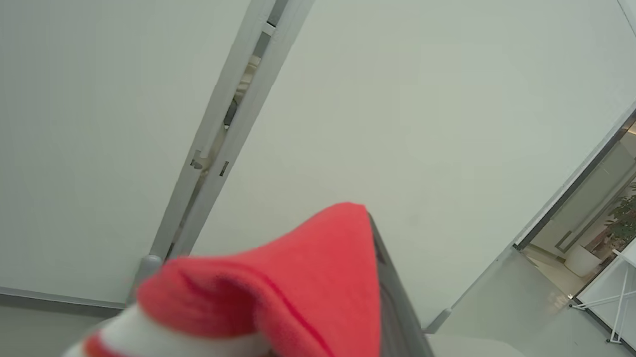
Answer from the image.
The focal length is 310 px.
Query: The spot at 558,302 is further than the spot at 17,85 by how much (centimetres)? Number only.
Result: 209.4
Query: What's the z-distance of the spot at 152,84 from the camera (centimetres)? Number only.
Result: 56.4
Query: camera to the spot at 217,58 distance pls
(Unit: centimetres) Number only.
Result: 56.8
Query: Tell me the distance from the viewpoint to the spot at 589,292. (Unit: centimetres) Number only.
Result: 261.6
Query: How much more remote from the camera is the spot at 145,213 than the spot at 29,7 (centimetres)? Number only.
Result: 18.3
